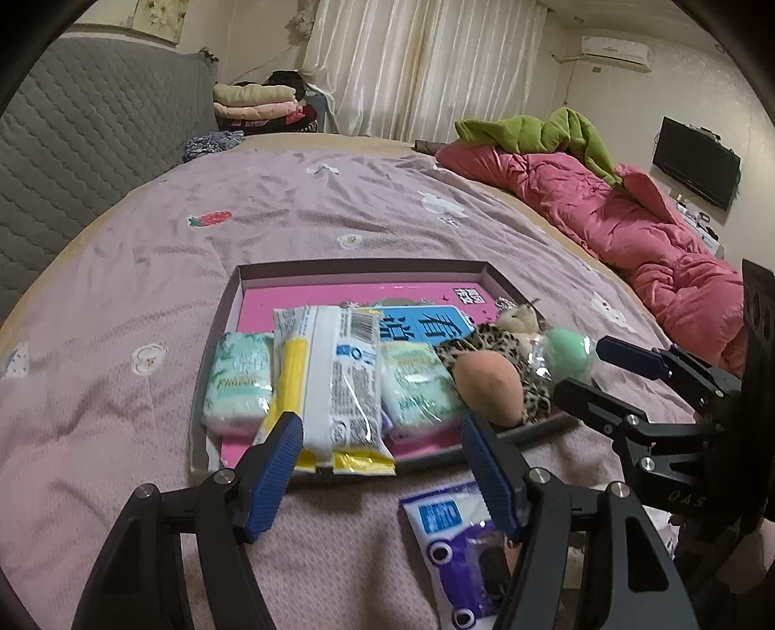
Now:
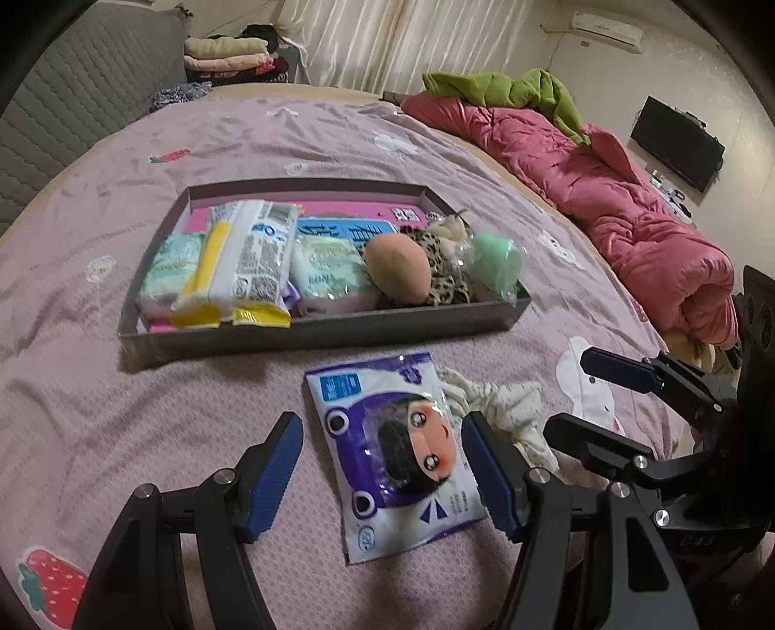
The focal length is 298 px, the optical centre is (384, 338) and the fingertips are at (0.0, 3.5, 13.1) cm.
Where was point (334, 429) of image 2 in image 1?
[437, 558]
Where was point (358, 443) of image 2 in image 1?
[461, 569]
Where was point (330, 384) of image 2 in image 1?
[430, 515]
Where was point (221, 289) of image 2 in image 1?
[316, 434]
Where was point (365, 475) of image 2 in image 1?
[466, 596]
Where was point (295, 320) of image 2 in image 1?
[396, 461]
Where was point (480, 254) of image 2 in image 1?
[561, 358]
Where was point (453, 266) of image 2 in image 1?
[535, 372]
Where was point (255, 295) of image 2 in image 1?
[356, 442]
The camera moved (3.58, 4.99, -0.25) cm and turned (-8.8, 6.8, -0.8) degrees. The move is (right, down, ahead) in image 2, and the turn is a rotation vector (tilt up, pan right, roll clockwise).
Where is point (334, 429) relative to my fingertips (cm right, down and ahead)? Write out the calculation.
Same point in image 1: (437, 558)
Lens distortion: too large to triangulate
Depth by eye ~ 14.7 cm
Right of the camera ~ -2.6 cm
Down from the camera ~ 4.6 cm
Offset = (right, down, depth) - fingertips = (-2.6, 4.6, 14.7) - (0.0, 3.5, 13.1) = (-2.6, 1.1, 1.6) cm
If I closed now, would that point be between the fingertips? maybe
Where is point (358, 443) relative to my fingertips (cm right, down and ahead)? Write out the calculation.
Same point in image 1: (461, 569)
Lens distortion: too large to triangulate
Depth by eye ~ 14.1 cm
Right of the camera ~ -1.3 cm
Down from the camera ~ 5.2 cm
Offset = (right, down, depth) - fingertips = (-1.3, 5.2, 14.1) - (0.0, 3.5, 13.1) = (-1.3, 1.7, 1.0) cm
If I closed now, would that point be between the fingertips? no
